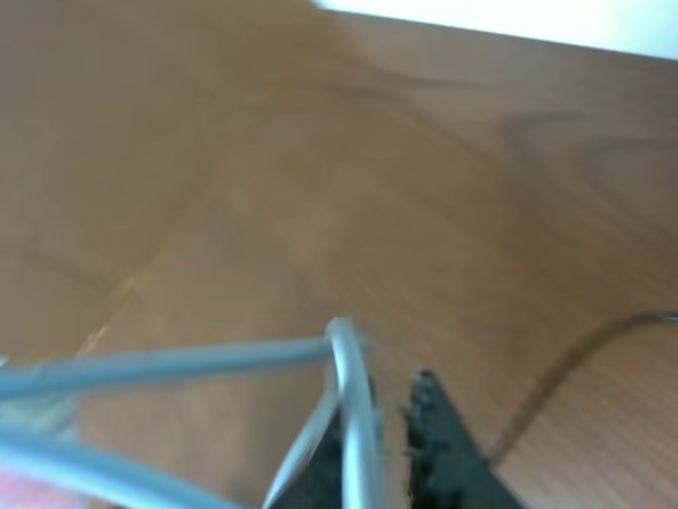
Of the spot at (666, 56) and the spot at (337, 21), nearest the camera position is the spot at (666, 56).
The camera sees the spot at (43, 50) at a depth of 70.7 centimetres.
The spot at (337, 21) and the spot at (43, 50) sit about 42.7 centimetres from each other.
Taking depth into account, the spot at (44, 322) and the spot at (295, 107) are 55.7 centimetres apart.
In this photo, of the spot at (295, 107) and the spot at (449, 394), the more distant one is the spot at (295, 107).
